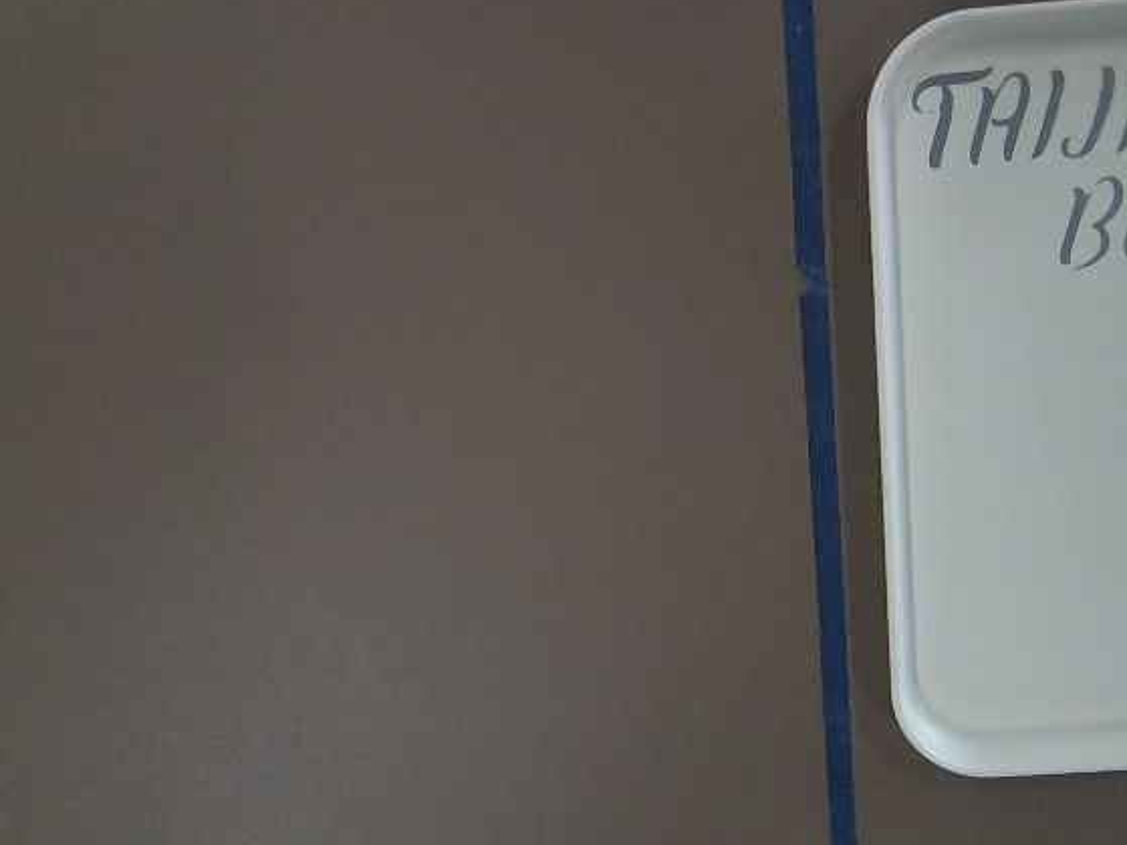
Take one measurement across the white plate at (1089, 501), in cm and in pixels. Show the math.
Physical span ≈ 27.1 cm
Opposite edges: (1078, 1), (1078, 771)
Span in the image = 771 - 1 = 770 px
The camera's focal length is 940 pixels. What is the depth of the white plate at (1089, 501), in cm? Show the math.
Depth = focal length · physical span / span in the image = 940 · 27.1 / 770 = 33.1 cm
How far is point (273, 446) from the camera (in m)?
0.347
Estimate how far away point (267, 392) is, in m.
0.344
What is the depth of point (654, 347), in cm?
33.4
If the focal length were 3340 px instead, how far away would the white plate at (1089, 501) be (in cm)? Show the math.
Depth = focal length · physical span / span in the image = 3340 · 27.1 / 770 = 117.6 cm
